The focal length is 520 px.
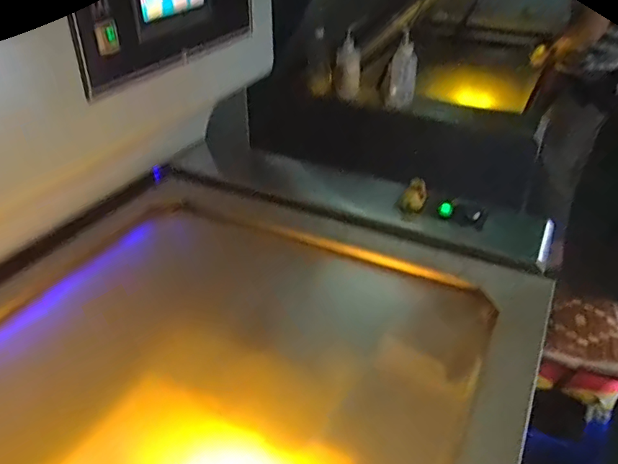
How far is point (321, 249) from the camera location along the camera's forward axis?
1.138m

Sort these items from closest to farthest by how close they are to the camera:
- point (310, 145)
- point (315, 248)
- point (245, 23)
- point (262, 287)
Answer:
point (245, 23)
point (315, 248)
point (262, 287)
point (310, 145)

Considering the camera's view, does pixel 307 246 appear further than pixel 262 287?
No

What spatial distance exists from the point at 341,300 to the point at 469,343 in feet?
0.972

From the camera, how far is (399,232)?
3.505 feet

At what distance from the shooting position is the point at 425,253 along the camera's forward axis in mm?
1051

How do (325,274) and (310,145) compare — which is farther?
(310,145)

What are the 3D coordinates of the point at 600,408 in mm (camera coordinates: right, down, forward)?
(874, 531, 1570)

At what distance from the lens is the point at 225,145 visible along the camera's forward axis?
6.370ft

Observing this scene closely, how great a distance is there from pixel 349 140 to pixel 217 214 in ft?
2.252

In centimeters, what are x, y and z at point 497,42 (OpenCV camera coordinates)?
(89.6, -90.2, 248.8)

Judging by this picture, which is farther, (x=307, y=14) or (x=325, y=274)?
(x=307, y=14)

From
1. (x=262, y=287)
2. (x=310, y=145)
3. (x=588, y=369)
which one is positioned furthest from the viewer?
(x=310, y=145)

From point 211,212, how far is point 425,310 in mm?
535

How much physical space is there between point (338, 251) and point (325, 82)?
2.504ft

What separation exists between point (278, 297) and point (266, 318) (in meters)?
0.080

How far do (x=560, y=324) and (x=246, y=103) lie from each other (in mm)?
1226

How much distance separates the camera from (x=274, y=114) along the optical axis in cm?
178.4

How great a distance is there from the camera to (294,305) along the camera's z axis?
1.267m

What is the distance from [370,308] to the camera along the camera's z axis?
115.7 cm

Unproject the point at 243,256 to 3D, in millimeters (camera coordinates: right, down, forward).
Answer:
(-159, 58, 1262)

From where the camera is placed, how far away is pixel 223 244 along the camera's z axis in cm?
126.6

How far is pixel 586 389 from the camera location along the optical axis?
5.059 ft
